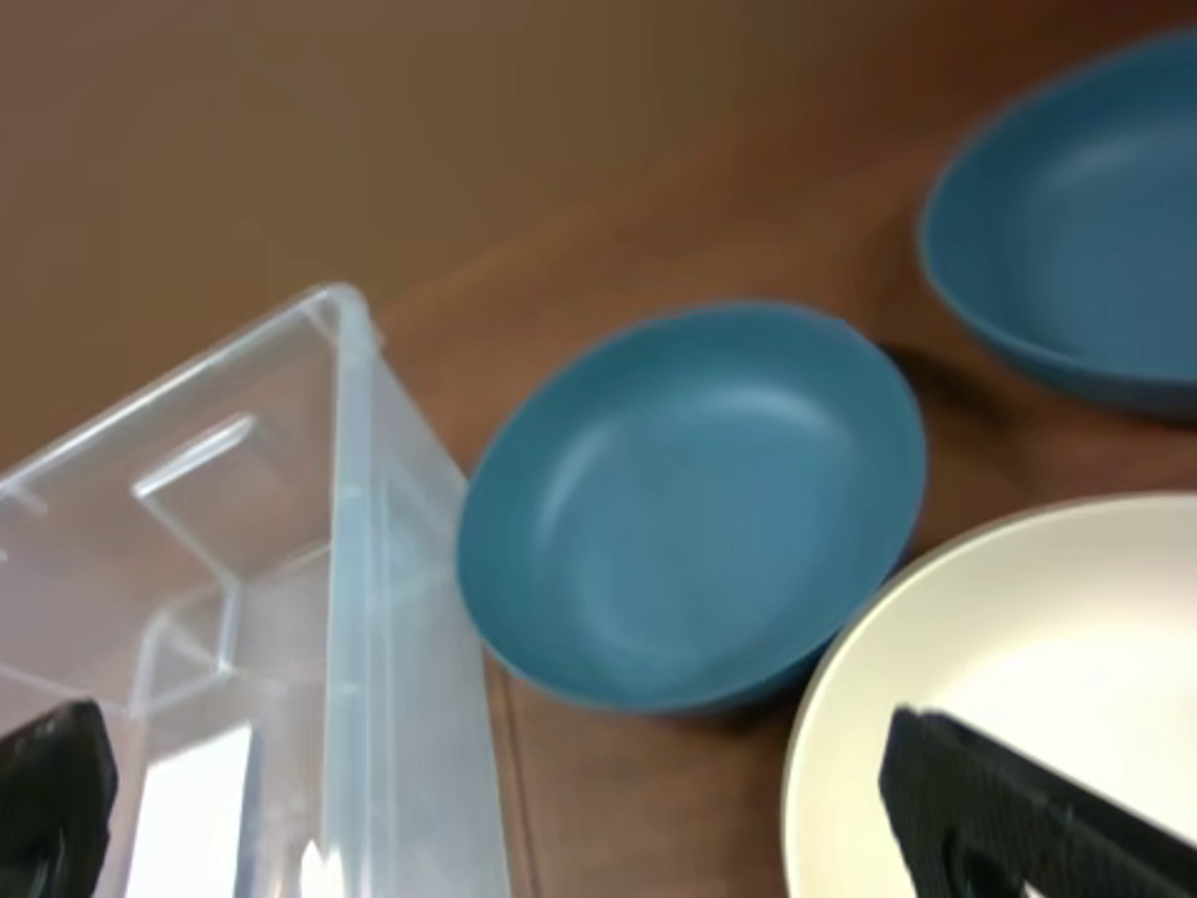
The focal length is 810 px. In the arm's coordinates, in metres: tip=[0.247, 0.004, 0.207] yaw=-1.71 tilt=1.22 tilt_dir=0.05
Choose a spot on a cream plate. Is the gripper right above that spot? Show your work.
Cream plate: at (1088, 687)
Where the gripper would land: below the image
Gap right in the image ≈ 0.092 m
Gap up in the image ≈ 0.079 m
Image right, in the arm's axes = (cos(yaw), sin(yaw)) = (cos(-1.71), sin(-1.71)) = (-0.139, -0.990)
Image up, in the arm's axes = (-sin(yaw), cos(yaw)) = (0.990, -0.139)
Move = gap right * image right + gap up * image up = 0.092 * (-0.139, -0.990) + 0.079 * (0.990, -0.139) = (0.065, -0.102) m
Target = tip + move = (0.247, 0.004) + (0.065, -0.102) = (0.312, -0.098) m
Distance to move = sqrt(0.065^2 + (-0.102)^2) = 0.121 m
Lined up (within 0.02 m)? 0.121 >= 0.02, so no
